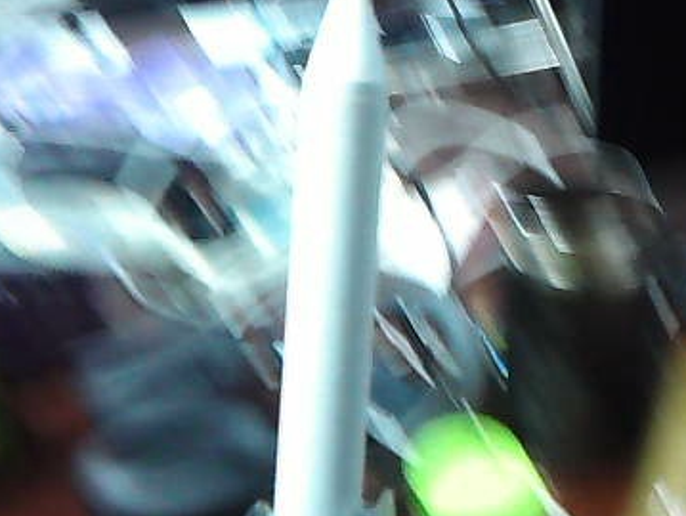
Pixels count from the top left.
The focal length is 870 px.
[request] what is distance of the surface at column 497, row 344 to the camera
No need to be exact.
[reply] About 45 cm from the camera.
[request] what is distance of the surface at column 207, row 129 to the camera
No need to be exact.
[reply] About 81 cm from the camera.
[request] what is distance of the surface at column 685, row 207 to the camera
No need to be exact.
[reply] About 50 cm from the camera.
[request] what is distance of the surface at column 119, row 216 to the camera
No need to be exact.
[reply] About 60 cm from the camera.
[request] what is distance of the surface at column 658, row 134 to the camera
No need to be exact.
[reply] About 47 cm from the camera.
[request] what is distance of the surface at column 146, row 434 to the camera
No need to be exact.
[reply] About 46 cm from the camera.
